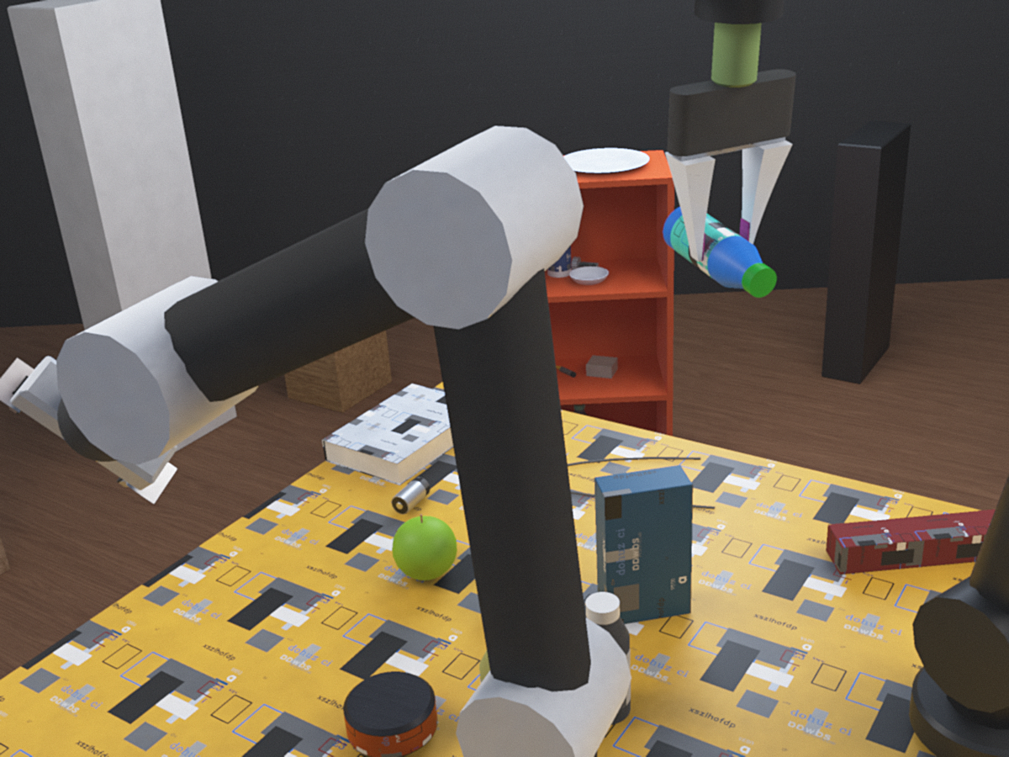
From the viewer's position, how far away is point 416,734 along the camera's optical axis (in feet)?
3.296

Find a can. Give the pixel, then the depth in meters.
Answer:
(390, 714), 1.011 meters

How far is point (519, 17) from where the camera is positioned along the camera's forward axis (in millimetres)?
3919

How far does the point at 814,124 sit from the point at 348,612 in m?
3.348

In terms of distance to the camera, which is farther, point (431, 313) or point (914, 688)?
point (914, 688)

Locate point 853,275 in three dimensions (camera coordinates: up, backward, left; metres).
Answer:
(0.317, -3.441, -1.074)

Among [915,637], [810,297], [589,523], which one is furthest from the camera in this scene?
[810,297]

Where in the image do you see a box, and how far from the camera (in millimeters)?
(645, 542), 1121 millimeters

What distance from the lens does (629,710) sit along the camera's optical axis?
104.2 cm

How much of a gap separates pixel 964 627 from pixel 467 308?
55.4cm

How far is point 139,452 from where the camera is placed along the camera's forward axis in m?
0.703

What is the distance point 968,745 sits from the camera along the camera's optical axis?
940 millimetres

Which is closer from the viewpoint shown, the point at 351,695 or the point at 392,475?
the point at 351,695

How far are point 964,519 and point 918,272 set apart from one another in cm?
330.4

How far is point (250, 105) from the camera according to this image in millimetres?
4070

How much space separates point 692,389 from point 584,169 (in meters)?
1.097

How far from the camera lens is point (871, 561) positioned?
47.64 inches

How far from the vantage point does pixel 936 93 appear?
4008mm

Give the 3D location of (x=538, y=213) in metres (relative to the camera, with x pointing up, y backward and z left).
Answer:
(0.091, -0.616, -0.019)
